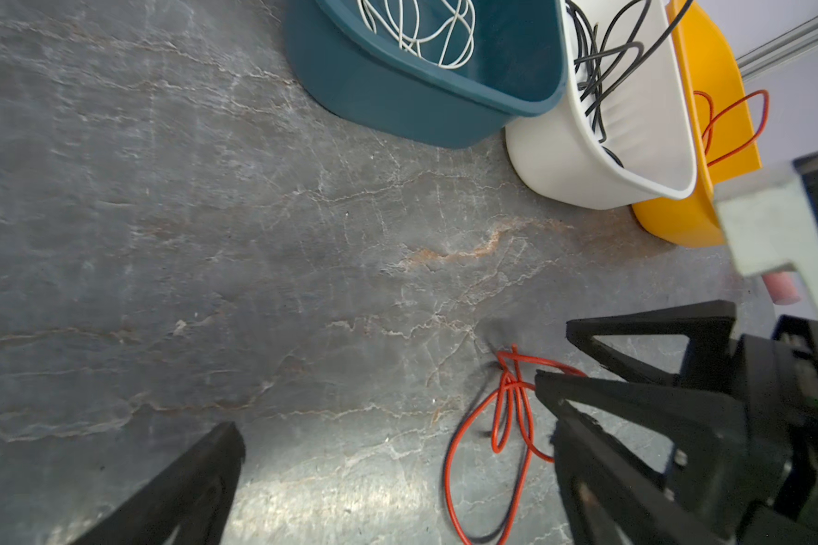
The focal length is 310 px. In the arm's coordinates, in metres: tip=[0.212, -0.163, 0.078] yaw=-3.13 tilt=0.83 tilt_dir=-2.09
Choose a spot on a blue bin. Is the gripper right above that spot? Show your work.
Blue bin: at (432, 104)
Going straight down, the gripper lands at: (320, 405)
Offset right in the image ≈ 0.037 m
Offset up in the image ≈ 0.136 m
Image right, in the arm's axes = (cos(yaw), sin(yaw)) = (cos(-3.13), sin(-3.13)) = (-1.000, -0.012)
Image up, in the arm's axes = (-sin(yaw), cos(yaw)) = (0.012, -1.000)
Move = offset right · image right + offset up · image up = 0.037 · (-1.000, -0.012) + 0.136 · (0.012, -1.000) = (-0.035, -0.136) m
New position = tip + move = (0.212, -0.163) + (-0.035, -0.136) = (0.177, -0.299) m
Distance to move = √((-0.035)² + (-0.136)²) = 0.140 m
Lined up (within 0.02 m)? 0.140 ≥ 0.02, so no
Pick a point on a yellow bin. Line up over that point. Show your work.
Yellow bin: at (682, 222)
Going straight down, the gripper lands at: (320, 405)
Offset right in the image ≈ 0.328 m
Offset up in the image ≈ 0.128 m
Image right, in the arm's axes = (cos(yaw), sin(yaw)) = (cos(-3.13), sin(-3.13)) = (-1.000, -0.012)
Image up, in the arm's axes = (-sin(yaw), cos(yaw)) = (0.012, -1.000)
Move = offset right · image right + offset up · image up = 0.328 · (-1.000, -0.012) + 0.128 · (0.012, -1.000) = (-0.326, -0.132) m
New position = tip + move = (0.212, -0.163) + (-0.326, -0.132) = (-0.114, -0.295) m
Distance to move = √((-0.326)² + (-0.132)²) = 0.352 m
Lined up before the move (within 0.02 m)? 0.352 ≥ 0.02, so no
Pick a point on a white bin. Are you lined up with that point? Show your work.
White bin: at (565, 166)
Going straight down, the gripper lands at: (320, 405)
Offset right in the image ≈ 0.146 m
Offset up in the image ≈ 0.133 m
Image right, in the arm's axes = (cos(yaw), sin(yaw)) = (cos(-3.13), sin(-3.13)) = (-1.000, -0.012)
Image up, in the arm's axes = (-sin(yaw), cos(yaw)) = (0.012, -1.000)
Move = offset right · image right + offset up · image up = 0.146 · (-1.000, -0.012) + 0.133 · (0.012, -1.000) = (-0.144, -0.135) m
New position = tip + move = (0.212, -0.163) + (-0.144, -0.135) = (0.068, -0.298) m
Distance to move = √((-0.144)² + (-0.135)²) = 0.197 m
Lined up (within 0.02 m)? 0.197 ≥ 0.02, so no
